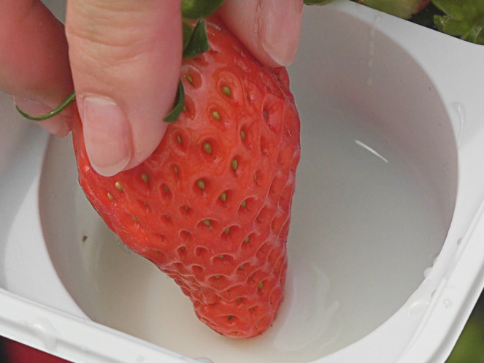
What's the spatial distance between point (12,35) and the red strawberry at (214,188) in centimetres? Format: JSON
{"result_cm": 3.8}
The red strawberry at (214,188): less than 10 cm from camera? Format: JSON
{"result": false}
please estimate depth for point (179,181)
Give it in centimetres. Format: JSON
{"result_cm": 16.7}
